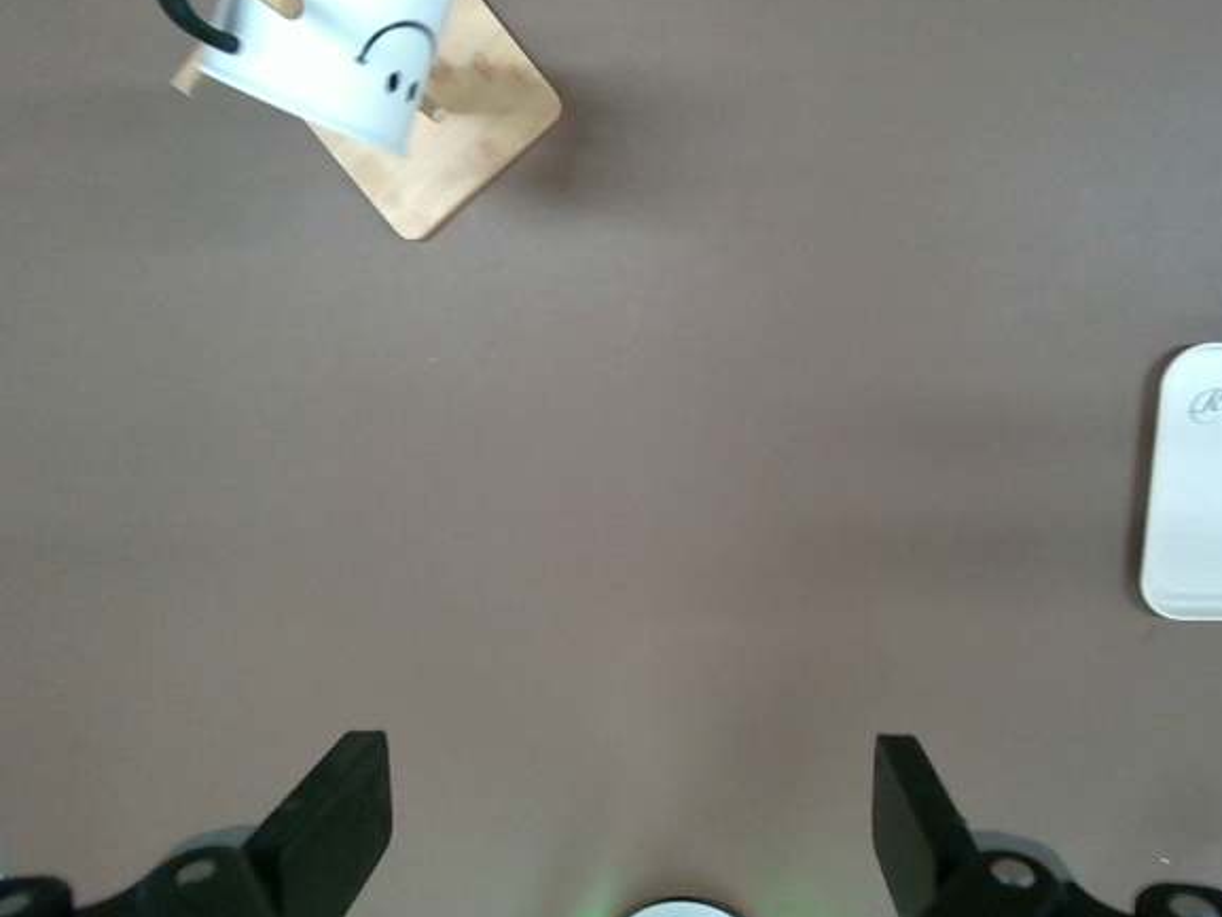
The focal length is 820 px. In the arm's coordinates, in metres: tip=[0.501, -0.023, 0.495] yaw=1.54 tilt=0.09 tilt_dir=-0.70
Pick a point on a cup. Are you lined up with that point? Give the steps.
Cup: pixel (339, 41)
Where the gripper would land: (707, 447)
Offset right in the picture ≈ -0.143 m
Offset up in the picture ≈ 0.213 m
Picture right, in the arm's axes = (cos(yaw), sin(yaw)) = (cos(1.54), sin(1.54)) = (0.031, 1.000)
Picture up, in the arm's axes = (-sin(yaw), cos(yaw)) = (-1.000, 0.031)
Move = offset right * picture right + offset up * picture up = -0.143 * (0.031, 1.000) + 0.213 * (-1.000, 0.031) = (-0.217, -0.136) m
Goal = tip + move = (0.501, -0.023) + (-0.217, -0.136) = (0.284, -0.159) m
Length of the move = sqrt((-0.217)^2 + (-0.136)^2) = 0.256 m
Lined up (within 0.02 m)? 0.256 >= 0.02, so no
